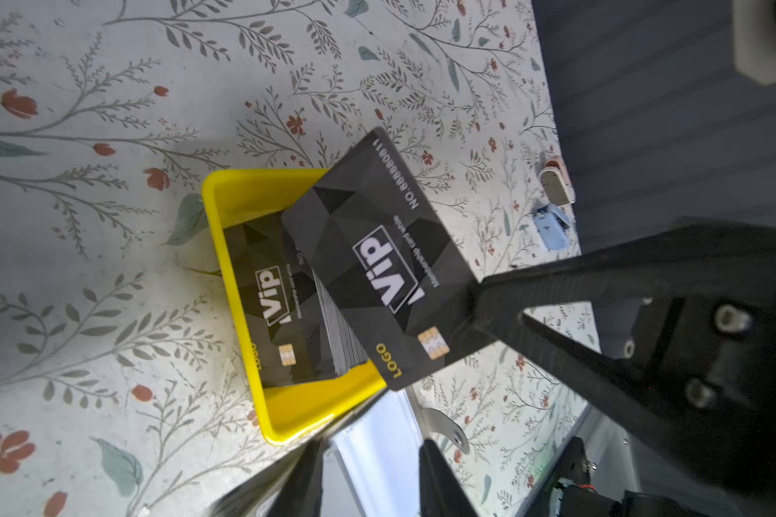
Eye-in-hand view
The black VIP credit card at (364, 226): which way does the yellow tray at (243, 194) have to move to get there, right or left?

right

If the camera-carrying gripper advances 0.03 m, do the fingertips travel past the point even with the black VIP credit card? Answer yes or no.

no

